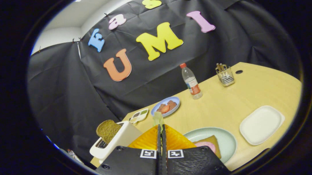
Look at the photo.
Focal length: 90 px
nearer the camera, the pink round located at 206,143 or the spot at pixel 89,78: The pink round located at 206,143
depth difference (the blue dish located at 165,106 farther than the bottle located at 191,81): 4 in
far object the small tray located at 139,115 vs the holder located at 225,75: The small tray
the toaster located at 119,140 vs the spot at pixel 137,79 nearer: The toaster located at 119,140
